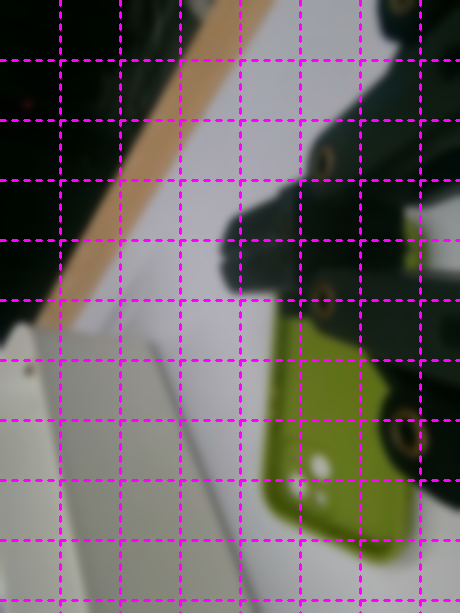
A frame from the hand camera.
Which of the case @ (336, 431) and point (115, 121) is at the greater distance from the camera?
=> point (115, 121)
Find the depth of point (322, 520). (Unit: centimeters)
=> 21
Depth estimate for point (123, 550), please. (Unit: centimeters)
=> 20
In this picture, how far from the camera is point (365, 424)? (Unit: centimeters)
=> 20
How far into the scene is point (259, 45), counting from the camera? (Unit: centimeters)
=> 27
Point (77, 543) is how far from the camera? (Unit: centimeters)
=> 19
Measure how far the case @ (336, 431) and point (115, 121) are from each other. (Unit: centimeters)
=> 190
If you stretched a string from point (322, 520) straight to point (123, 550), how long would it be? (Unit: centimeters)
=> 10
